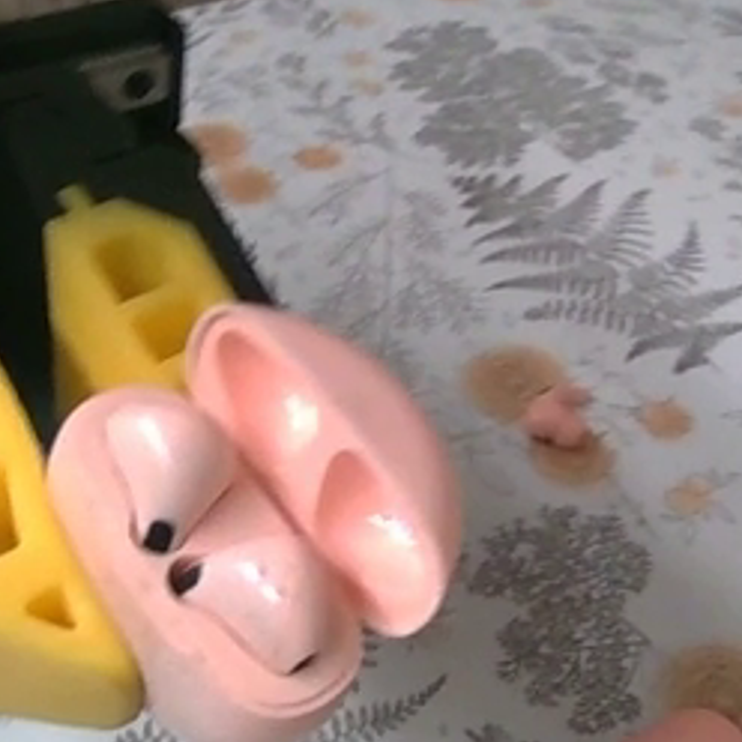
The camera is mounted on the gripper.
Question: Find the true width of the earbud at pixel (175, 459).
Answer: Looks like 0.013 metres.

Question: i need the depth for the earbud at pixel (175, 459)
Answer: 0.136 metres or so.

